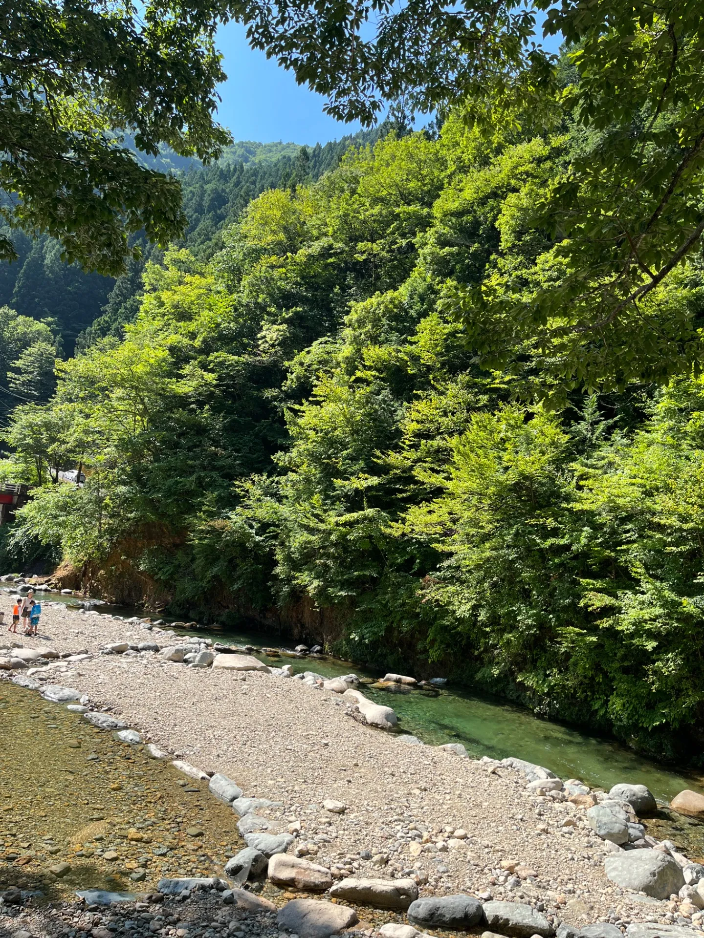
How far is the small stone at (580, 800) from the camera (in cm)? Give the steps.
Endpoints: (568, 799), (596, 802)
Physical size: about 37.8 cm
Size in the image = sqrt((596 - 568)^2 + (802 - 799)^2) = 28 px
Focal length: about 540 px
Depth = focal length * physical size / size in the image = 540 * 37.8 / 28 = 729.0 cm
